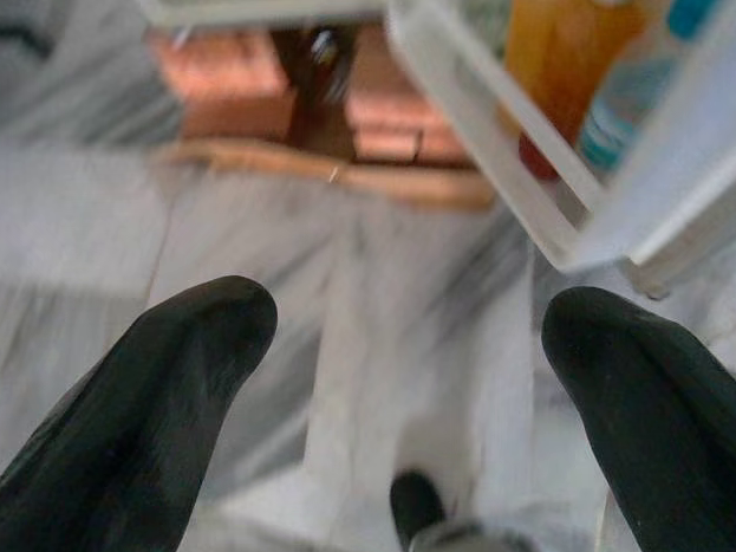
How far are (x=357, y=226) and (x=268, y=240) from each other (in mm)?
163

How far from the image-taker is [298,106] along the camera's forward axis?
907mm

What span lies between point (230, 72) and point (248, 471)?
2.205 feet

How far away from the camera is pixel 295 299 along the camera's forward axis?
83.1cm

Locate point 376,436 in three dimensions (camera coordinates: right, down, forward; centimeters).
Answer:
(1.2, 24.4, 73.2)

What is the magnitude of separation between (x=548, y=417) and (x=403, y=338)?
24.5 centimetres

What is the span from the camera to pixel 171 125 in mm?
985

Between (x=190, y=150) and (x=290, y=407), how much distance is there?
495mm

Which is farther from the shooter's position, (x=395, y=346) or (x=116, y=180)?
(x=116, y=180)

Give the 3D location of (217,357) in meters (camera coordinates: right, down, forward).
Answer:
(-0.025, 0.014, 0.082)

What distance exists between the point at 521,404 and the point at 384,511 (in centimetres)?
25.4

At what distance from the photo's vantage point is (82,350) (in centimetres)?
85.8

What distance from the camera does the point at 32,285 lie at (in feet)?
2.980

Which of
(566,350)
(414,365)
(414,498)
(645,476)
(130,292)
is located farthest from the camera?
(130,292)

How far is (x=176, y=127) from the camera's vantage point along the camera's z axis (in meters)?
0.982

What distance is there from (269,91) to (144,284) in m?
0.419

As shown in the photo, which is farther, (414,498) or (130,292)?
(130,292)

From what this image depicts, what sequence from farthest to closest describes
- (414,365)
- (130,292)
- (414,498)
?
1. (130,292)
2. (414,365)
3. (414,498)

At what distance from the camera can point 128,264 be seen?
0.894 metres

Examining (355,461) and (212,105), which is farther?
(212,105)

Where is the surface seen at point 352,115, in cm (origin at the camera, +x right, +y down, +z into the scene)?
(-2.4, -24.9, 75.1)

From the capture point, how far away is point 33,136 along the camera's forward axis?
1019 mm

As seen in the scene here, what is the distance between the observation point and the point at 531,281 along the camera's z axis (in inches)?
30.92
